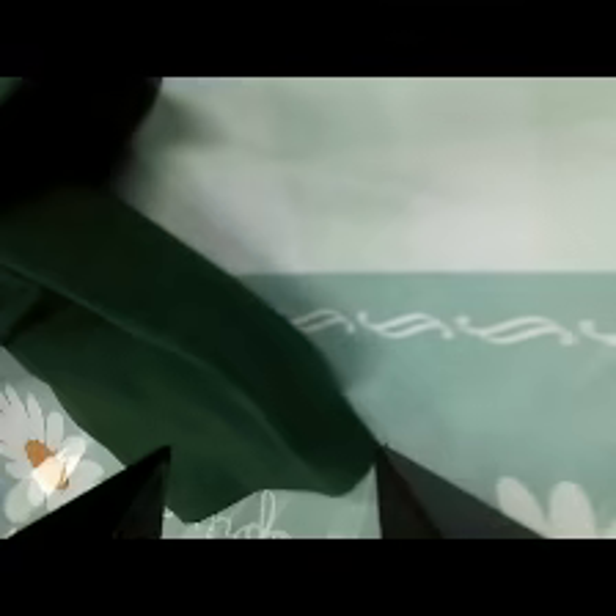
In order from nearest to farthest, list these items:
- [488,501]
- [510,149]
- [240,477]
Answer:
[510,149] < [488,501] < [240,477]

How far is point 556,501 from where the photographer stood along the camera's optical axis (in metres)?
0.206

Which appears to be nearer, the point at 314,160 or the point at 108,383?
the point at 314,160

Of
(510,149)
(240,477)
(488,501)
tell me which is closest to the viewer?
(510,149)

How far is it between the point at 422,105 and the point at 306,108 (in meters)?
0.036

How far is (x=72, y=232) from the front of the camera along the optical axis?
228 millimetres

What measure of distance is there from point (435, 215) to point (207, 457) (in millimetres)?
162

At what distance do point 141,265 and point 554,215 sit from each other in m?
0.135

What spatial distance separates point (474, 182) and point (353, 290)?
0.176 ft

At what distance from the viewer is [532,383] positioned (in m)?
0.192

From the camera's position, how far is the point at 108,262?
224mm

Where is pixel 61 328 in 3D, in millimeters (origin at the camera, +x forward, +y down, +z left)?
(279, -6, 91)

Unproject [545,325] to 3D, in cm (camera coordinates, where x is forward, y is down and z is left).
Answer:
(18.2, -0.5, -8.0)

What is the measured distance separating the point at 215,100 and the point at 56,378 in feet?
0.518

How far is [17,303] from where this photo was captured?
0.279 meters

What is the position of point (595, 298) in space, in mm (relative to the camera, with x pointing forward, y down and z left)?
(171, -12, -89)

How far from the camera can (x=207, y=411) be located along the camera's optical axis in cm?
27.1

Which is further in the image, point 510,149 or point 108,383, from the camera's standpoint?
point 108,383

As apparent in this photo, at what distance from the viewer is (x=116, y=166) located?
0.807ft

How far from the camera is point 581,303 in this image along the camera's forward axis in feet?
0.571

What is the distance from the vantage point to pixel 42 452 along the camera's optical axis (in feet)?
1.315

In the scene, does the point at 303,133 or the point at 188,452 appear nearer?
the point at 303,133

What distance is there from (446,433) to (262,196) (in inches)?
4.07
